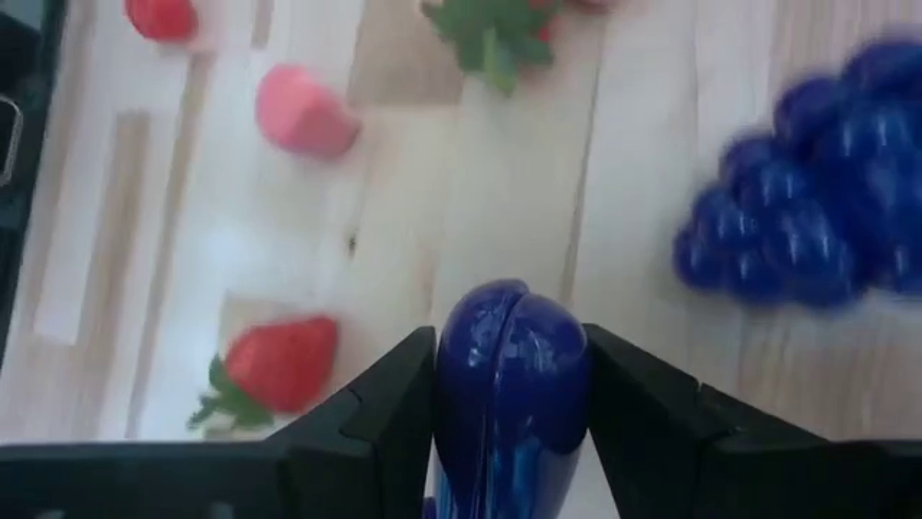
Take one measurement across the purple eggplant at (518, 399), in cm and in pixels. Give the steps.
Actual size ≈ 2.8 cm
Endpoints: (437, 399), (588, 399)
Apparent size = 588 − 437 = 151 px
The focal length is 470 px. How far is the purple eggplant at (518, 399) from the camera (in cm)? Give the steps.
Distance from the camera = focal length × actual size / apparent size = 470 × 2.8 / 151 = 8.7 cm
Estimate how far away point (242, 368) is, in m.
0.140
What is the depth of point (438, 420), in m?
0.089
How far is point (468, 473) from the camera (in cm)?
8.4
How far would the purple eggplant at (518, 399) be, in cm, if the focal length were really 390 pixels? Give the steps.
Distance from the camera = focal length × actual size / apparent size = 390 × 2.8 / 151 = 7.2 cm
